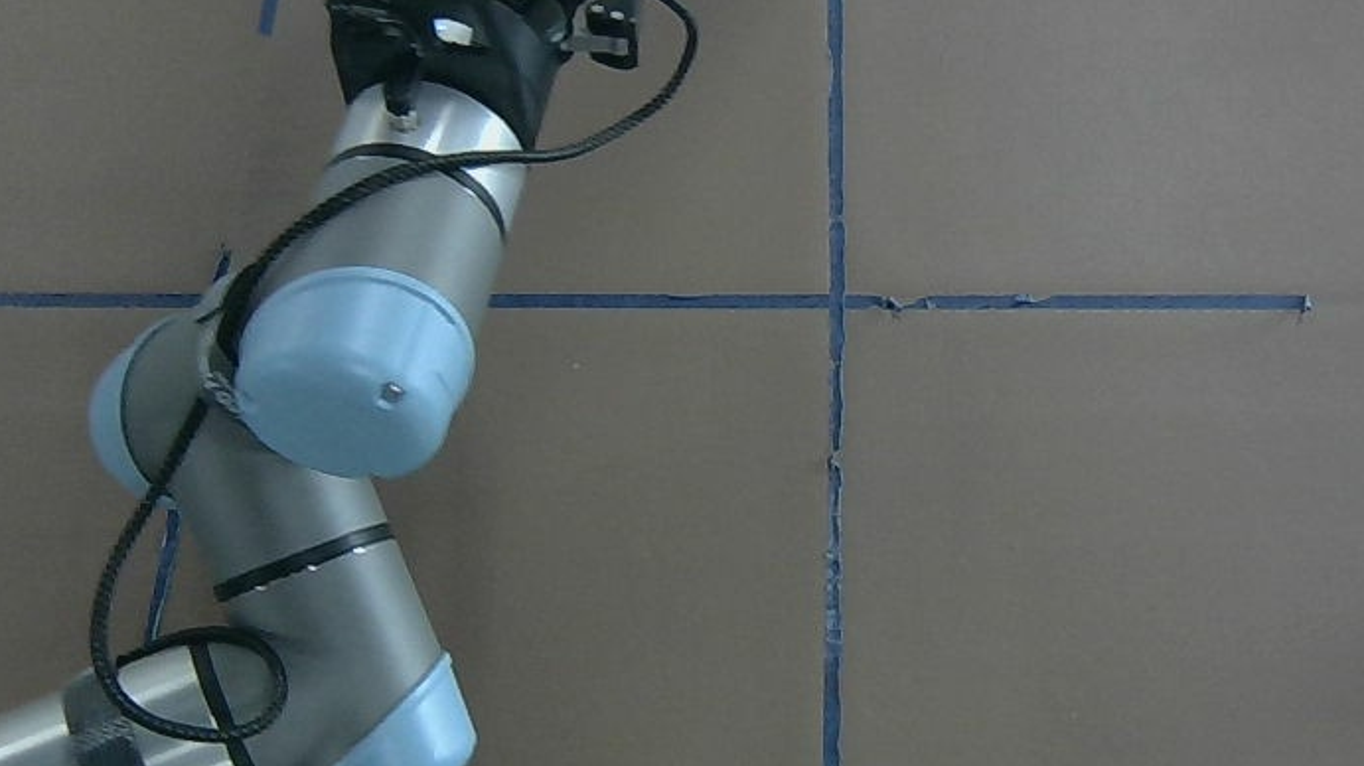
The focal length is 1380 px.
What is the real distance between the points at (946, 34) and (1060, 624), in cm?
43.2
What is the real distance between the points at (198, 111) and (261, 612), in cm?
53.2
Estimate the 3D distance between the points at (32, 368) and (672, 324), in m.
0.406
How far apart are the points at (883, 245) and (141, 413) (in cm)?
48.1
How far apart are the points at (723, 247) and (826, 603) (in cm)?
25.3
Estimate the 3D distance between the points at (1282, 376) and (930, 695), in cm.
30.9
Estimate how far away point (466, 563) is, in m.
0.830
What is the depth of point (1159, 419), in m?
0.868
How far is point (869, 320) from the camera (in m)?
0.891
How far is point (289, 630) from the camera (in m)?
0.556
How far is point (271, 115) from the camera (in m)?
0.940
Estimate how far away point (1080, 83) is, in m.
0.961
